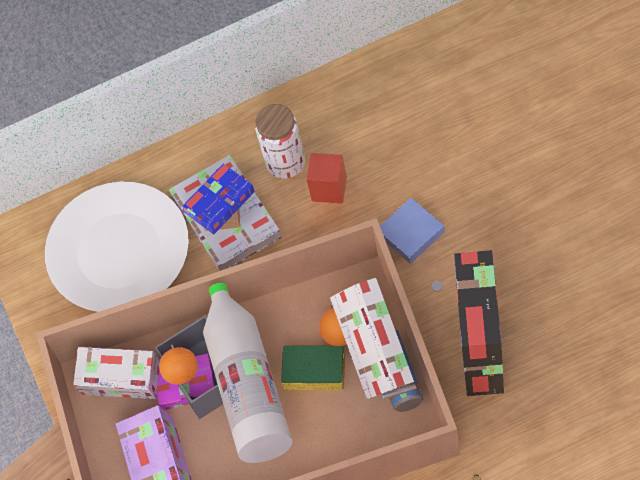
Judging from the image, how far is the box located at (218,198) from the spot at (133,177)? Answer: about 0.21 m
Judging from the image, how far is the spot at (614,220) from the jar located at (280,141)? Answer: about 0.59 m
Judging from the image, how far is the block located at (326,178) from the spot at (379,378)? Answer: about 0.40 m
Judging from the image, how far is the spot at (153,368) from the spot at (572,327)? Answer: about 0.70 m
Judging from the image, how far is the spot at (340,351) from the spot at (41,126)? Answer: about 0.64 m
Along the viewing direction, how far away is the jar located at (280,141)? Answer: about 3.04 m
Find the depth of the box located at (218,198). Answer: about 3.06 m
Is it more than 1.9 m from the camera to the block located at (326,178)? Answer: yes
